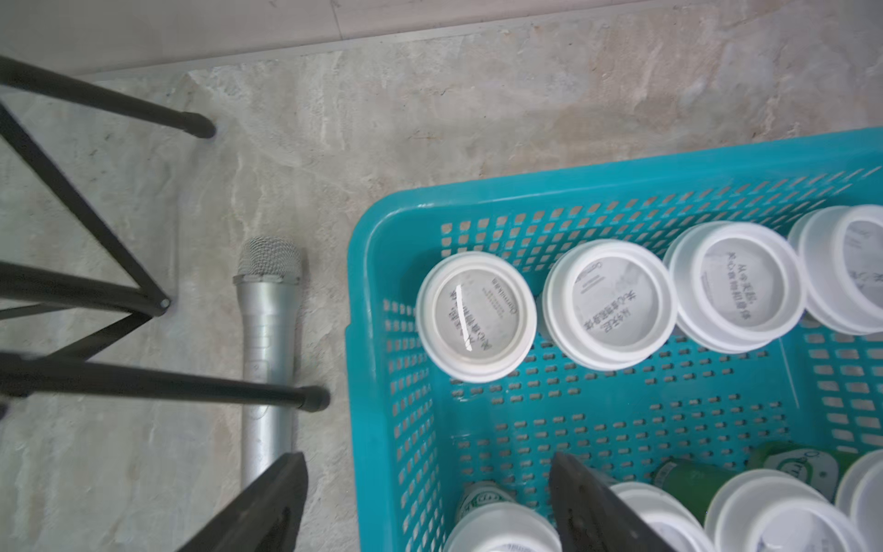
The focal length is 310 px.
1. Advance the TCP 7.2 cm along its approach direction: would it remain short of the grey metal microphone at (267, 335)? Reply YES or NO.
YES
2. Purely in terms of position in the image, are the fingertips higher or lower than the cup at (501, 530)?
higher
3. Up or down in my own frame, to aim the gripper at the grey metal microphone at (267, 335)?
down
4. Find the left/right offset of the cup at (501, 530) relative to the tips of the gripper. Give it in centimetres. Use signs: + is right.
+3.7
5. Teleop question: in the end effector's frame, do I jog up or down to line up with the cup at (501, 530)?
down
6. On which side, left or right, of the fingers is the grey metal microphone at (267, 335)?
left
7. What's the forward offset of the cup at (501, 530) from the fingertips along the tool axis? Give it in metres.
0.028
